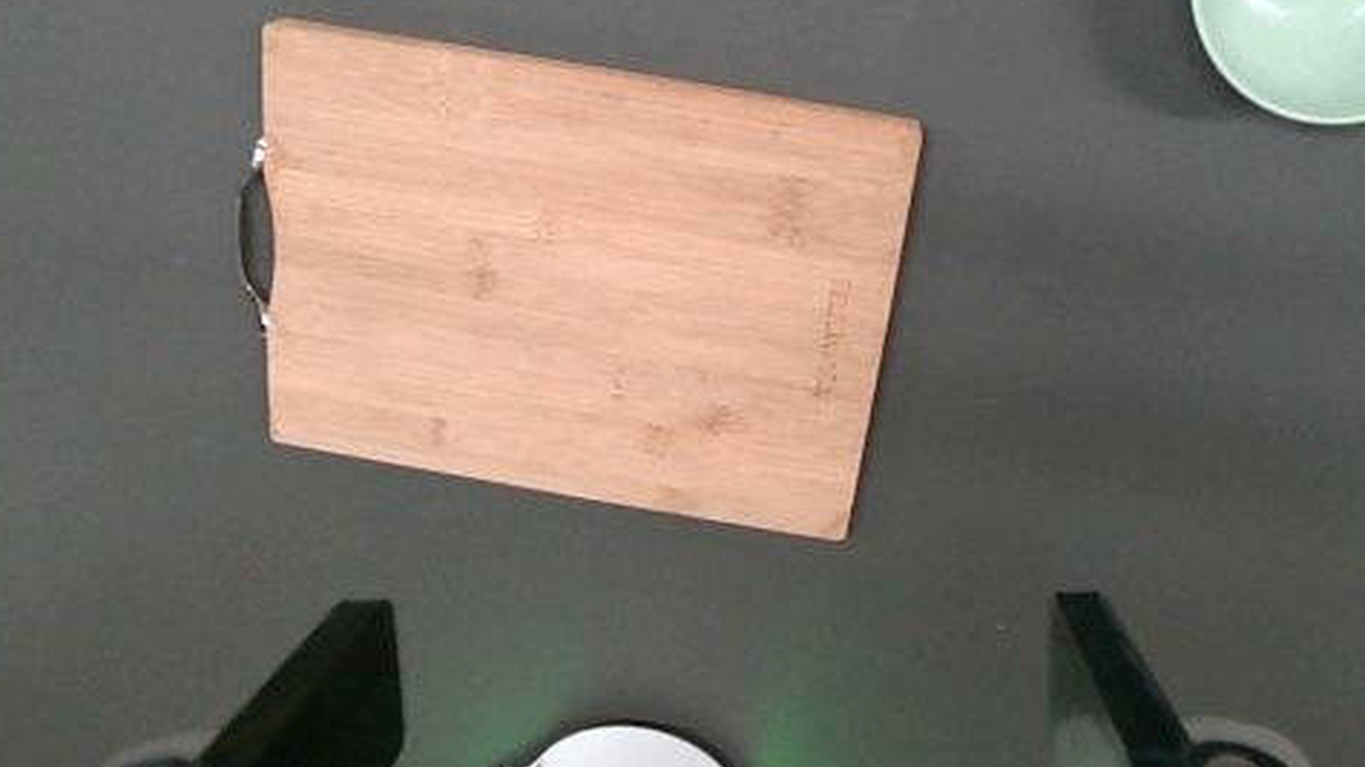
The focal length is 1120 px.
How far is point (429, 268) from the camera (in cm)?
58.5
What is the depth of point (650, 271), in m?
0.575
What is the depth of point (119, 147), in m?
0.589
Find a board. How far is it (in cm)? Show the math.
Position in the image: (576, 280)
Opposite edges: (274, 230), (886, 332)
Span in pixels = √((886 − 274)² + (332 − 230)²) = 620 px
Real span ≈ 32.7 cm
Depth = focal length × real span / span in pixels = 1120 × 32.7 / 620 = 59.1 cm
